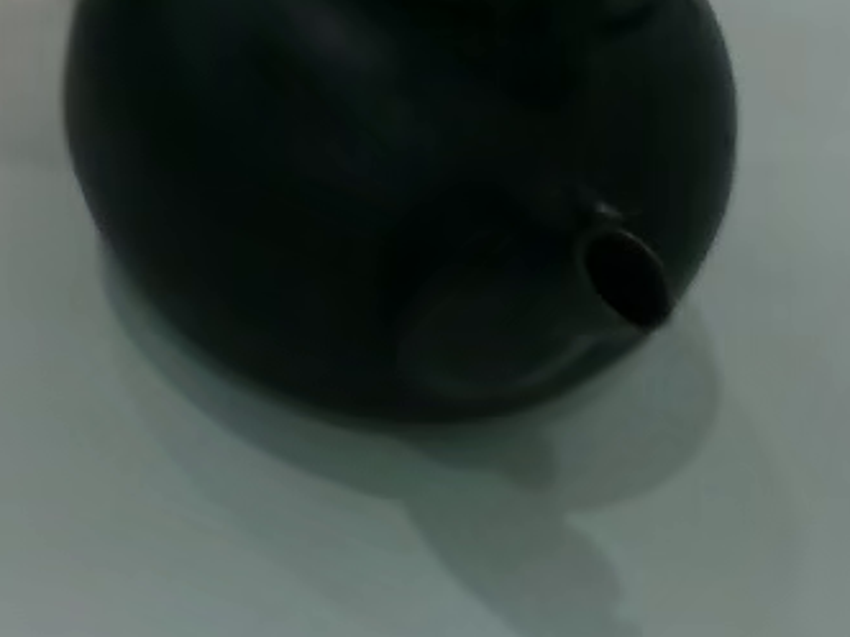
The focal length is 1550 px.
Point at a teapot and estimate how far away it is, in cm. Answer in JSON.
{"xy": [349, 152], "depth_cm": 24.4}
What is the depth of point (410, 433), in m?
0.310
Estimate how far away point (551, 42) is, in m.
0.242
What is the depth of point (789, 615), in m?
0.303
